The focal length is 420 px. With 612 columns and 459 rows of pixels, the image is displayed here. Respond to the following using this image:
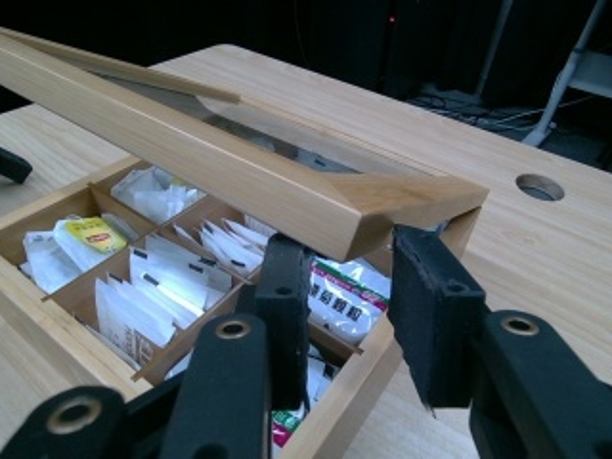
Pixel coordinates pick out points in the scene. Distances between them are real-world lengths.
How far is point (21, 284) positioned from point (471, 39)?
2.351 meters

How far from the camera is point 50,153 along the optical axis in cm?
43.6

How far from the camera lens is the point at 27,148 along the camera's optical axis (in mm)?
442

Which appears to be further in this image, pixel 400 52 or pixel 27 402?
pixel 400 52

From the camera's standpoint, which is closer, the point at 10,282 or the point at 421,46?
the point at 10,282

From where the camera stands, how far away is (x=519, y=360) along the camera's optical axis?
0.060 metres

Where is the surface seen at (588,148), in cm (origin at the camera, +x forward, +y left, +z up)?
(187.6, -130.1, 37.5)

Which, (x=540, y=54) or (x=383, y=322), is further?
(x=540, y=54)

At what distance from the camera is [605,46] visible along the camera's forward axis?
170.7 cm

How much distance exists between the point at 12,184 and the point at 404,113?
44.6 centimetres

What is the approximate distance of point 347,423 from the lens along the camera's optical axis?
20.1cm

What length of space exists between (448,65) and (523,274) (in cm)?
217.2

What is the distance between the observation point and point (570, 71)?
5.439ft

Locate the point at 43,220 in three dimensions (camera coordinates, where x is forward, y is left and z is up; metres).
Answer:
(0.259, 0.162, 0.005)

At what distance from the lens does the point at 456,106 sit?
215.2cm

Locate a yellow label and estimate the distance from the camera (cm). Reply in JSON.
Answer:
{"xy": [96, 232], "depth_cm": 26.1}

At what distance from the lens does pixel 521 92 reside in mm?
2137

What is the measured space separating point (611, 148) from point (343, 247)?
168.8 centimetres
